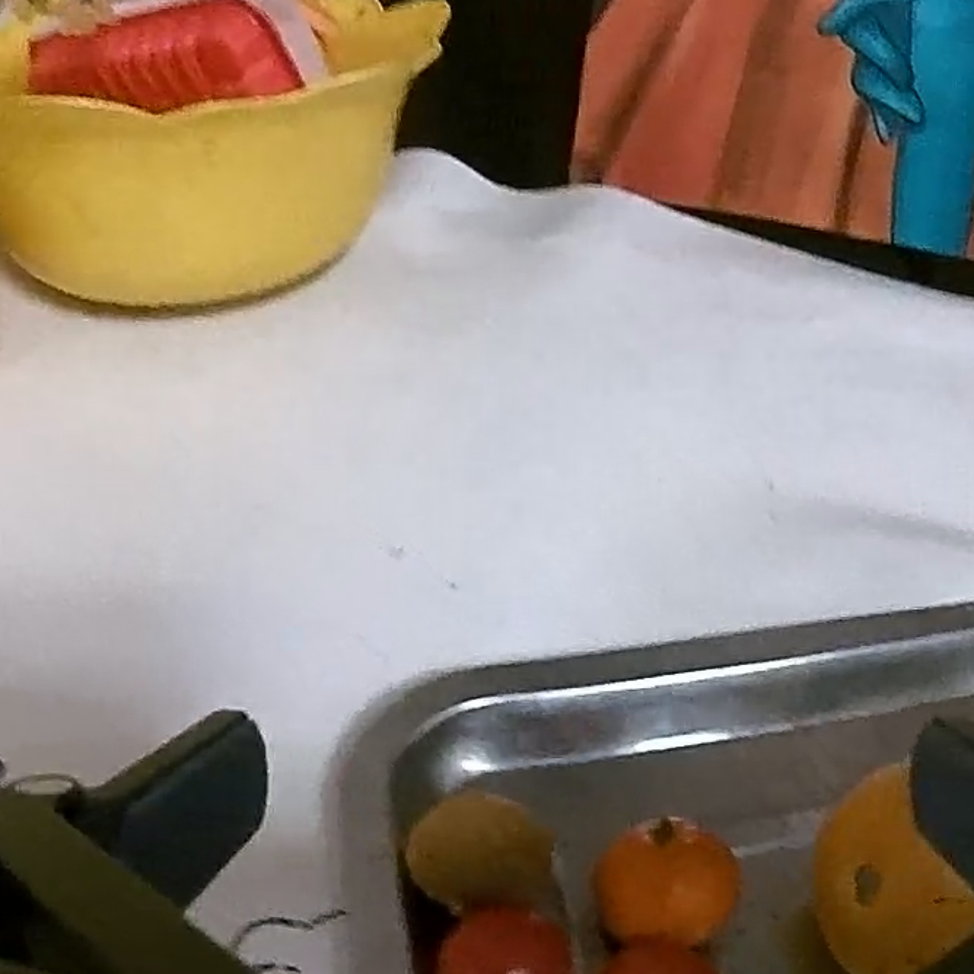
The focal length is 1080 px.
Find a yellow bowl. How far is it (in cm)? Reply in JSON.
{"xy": [121, 204], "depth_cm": 33.4}
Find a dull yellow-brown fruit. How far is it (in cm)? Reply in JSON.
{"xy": [477, 850], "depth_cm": 19.9}
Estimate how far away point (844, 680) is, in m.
0.26
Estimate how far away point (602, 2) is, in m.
0.69
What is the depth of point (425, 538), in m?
0.31
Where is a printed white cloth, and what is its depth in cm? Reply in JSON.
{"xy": [559, 422], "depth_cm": 36.7}
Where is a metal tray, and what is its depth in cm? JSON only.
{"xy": [744, 738], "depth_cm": 25.1}
